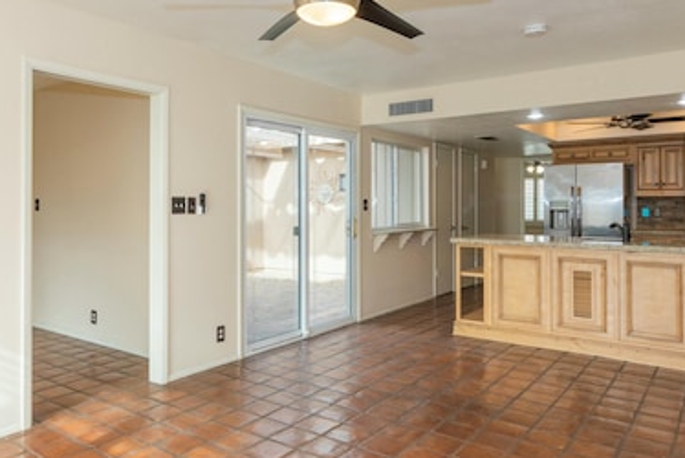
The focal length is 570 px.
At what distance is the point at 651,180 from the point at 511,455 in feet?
18.3

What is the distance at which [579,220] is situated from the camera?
7.76 metres

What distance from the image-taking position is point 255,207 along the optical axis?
4.75 metres

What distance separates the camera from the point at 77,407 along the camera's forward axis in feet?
11.1

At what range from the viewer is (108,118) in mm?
4614

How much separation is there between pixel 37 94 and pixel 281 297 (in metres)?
3.00

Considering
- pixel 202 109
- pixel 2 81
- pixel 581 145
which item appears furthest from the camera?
pixel 581 145

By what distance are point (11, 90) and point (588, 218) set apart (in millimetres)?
6919

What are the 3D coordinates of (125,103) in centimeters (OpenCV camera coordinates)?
(-182, -105, 452)

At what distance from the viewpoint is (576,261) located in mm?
5031

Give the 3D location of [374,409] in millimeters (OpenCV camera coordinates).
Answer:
(176, 1084, 3547)

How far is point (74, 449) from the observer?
2.83m

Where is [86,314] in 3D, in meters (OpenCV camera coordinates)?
(-2.30, 0.76, 4.93)

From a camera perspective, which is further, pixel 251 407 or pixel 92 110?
pixel 92 110

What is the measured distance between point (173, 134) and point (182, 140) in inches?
3.6

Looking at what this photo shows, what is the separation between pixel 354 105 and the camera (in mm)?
5804

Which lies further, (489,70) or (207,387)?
(489,70)

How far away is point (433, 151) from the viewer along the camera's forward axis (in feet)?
24.4

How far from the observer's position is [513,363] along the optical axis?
15.2 feet

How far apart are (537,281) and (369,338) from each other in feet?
5.15

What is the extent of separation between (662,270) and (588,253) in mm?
517

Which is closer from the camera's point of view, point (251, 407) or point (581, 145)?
point (251, 407)

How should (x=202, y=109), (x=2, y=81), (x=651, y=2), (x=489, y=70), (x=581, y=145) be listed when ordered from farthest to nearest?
(x=581, y=145) → (x=489, y=70) → (x=202, y=109) → (x=651, y=2) → (x=2, y=81)
